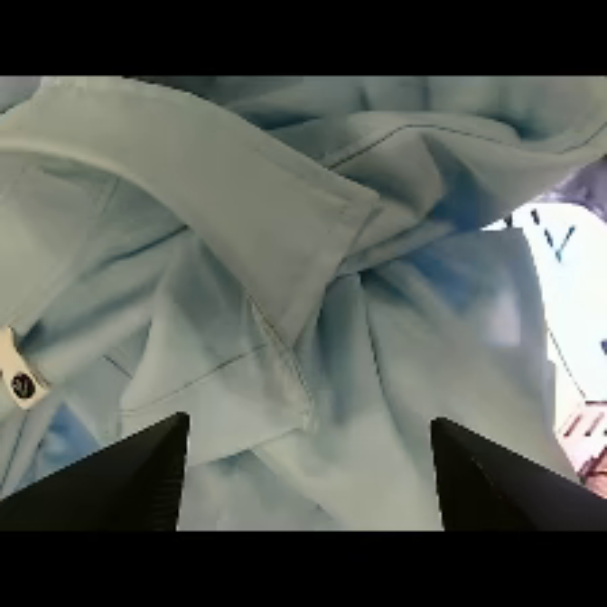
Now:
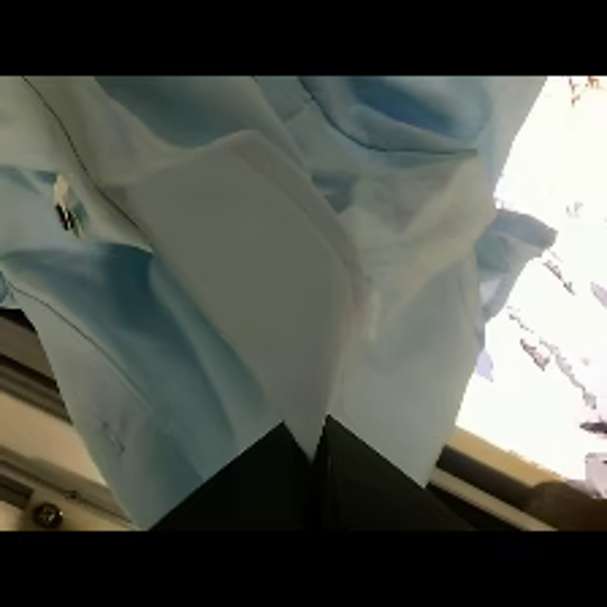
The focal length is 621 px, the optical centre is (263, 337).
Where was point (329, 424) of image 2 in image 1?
on the gripper
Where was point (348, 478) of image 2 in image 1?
on the gripper
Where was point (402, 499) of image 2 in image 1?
on the gripper
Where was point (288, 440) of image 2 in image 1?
on the gripper
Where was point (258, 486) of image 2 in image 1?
on the gripper
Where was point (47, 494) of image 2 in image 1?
out of view
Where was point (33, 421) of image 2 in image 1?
out of view
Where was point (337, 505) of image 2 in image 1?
on the gripper
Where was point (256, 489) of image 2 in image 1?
on the gripper
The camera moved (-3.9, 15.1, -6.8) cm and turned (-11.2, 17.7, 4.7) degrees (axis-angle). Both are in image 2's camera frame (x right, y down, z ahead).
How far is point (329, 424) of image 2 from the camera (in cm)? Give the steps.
In image 1: it moves with the camera, so can't triangulate
Estimated depth ≈ 15.7 cm
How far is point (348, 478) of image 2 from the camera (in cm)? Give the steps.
In image 1: it moves with the camera, so can't triangulate
Estimated depth ≈ 12.3 cm
